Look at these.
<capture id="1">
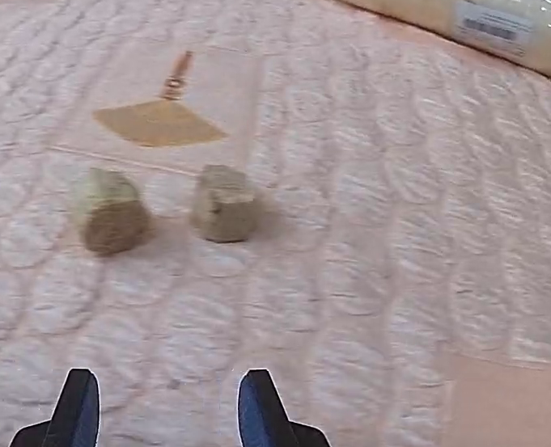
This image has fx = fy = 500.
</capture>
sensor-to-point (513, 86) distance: 332 mm
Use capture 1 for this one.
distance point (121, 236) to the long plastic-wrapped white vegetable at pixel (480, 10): 307 mm
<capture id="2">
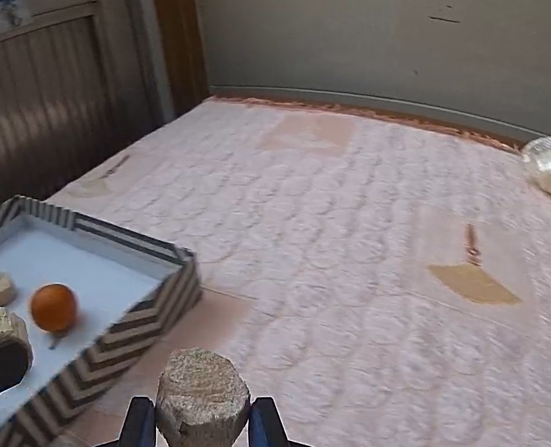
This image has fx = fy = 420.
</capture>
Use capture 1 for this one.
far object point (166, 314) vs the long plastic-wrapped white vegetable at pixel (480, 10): the long plastic-wrapped white vegetable at pixel (480, 10)
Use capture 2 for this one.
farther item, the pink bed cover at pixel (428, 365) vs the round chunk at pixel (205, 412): the pink bed cover
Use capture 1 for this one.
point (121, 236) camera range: 195 mm
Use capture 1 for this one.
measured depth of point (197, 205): 206 mm
